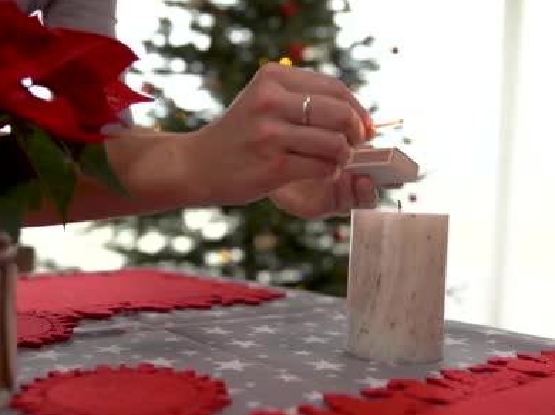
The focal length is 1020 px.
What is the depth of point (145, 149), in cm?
75.9
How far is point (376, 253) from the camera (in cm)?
73.2
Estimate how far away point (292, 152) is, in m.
0.703
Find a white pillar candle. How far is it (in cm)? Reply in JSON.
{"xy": [397, 286], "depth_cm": 72.4}
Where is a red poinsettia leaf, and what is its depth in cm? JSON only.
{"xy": [93, 78], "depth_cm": 59.4}
